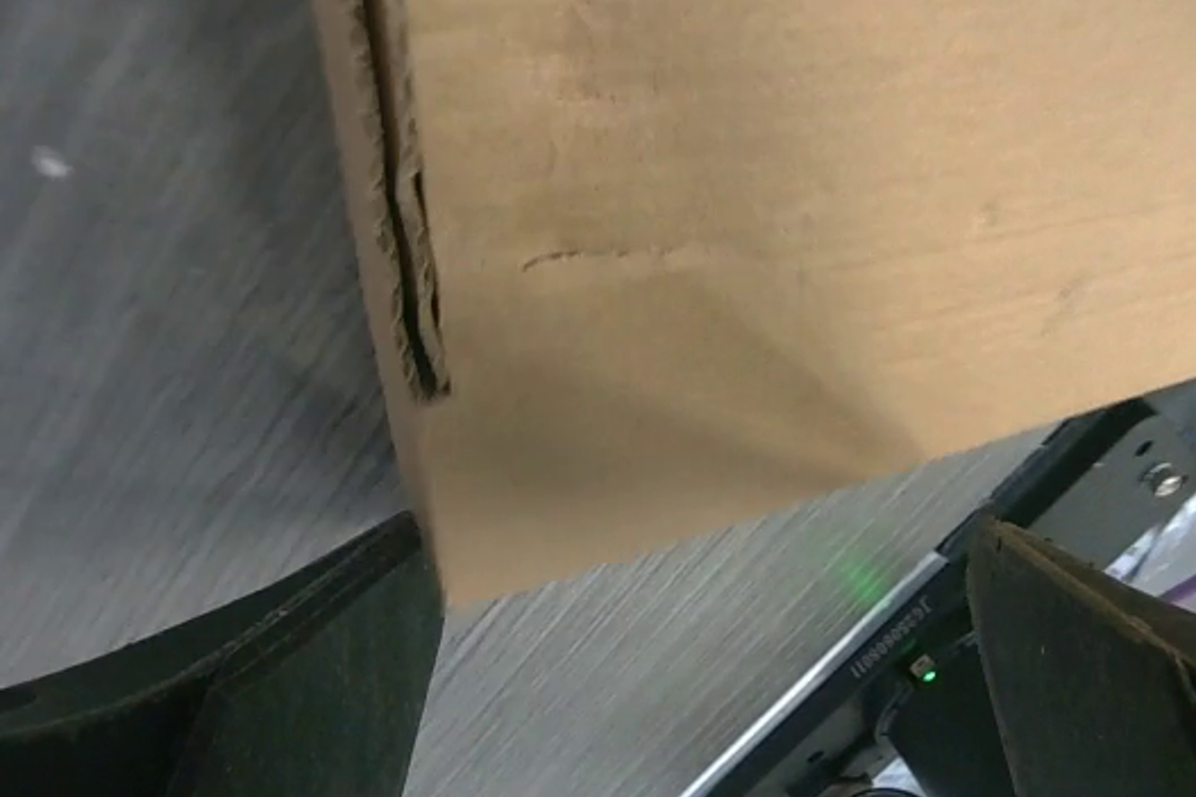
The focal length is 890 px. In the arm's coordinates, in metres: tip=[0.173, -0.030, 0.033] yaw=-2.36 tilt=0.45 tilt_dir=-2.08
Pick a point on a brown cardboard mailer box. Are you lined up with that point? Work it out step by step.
Brown cardboard mailer box: pixel (779, 189)
Spot straight below the gripper: (708, 531)
Offset right in the picture ≈ 0.008 m
Offset up in the picture ≈ 0.064 m
Picture right, in the arm's axes = (cos(yaw), sin(yaw)) = (cos(-2.36), sin(-2.36)) = (-0.710, -0.704)
Picture up, in the arm's axes = (-sin(yaw), cos(yaw)) = (0.704, -0.710)
Move = offset right × picture right + offset up × picture up = 0.008 × (-0.710, -0.704) + 0.064 × (0.704, -0.710) = (0.039, -0.051) m
Goal = tip + move = (0.173, -0.030) + (0.039, -0.051) = (0.212, -0.081) m
Length of the move = √(0.039² + (-0.051)²) = 0.064 m
Lined up (within 0.02 m)? 0.064 ≥ 0.02, so no
